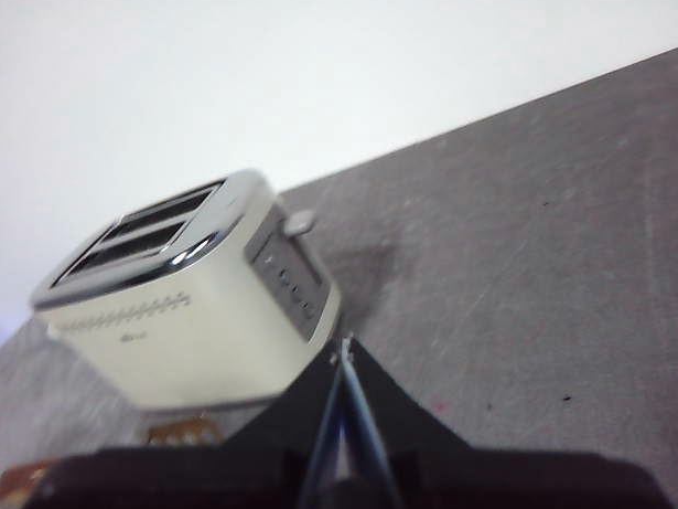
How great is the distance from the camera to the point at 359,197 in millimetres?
739

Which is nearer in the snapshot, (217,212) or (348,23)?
(217,212)

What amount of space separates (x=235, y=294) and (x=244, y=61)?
1.675 feet

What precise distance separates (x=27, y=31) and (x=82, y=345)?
644mm

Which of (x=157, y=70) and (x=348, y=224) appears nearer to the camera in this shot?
(x=348, y=224)

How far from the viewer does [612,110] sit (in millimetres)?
588

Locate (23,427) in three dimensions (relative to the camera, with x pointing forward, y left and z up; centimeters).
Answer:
(66.7, 42.0, -23.1)

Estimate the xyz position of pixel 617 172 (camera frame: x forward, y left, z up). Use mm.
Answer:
(495, -277, 81)

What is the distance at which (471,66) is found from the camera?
27.63 inches

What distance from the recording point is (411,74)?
72.8cm

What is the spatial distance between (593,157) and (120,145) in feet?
2.602

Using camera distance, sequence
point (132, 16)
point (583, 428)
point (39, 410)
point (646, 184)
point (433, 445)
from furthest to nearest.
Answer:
point (132, 16), point (39, 410), point (646, 184), point (583, 428), point (433, 445)

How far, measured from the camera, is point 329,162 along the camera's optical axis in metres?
0.853

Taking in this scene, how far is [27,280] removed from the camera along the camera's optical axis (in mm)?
1262

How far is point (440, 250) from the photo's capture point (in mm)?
537

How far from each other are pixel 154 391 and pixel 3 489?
170mm

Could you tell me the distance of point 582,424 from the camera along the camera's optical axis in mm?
314

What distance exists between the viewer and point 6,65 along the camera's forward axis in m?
0.880

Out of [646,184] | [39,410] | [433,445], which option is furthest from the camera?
[39,410]

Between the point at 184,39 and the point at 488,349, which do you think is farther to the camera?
the point at 184,39

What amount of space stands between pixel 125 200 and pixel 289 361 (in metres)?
0.734

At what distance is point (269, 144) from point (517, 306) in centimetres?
56.7

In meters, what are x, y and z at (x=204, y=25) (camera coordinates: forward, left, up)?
(0.757, 0.203, 0.345)
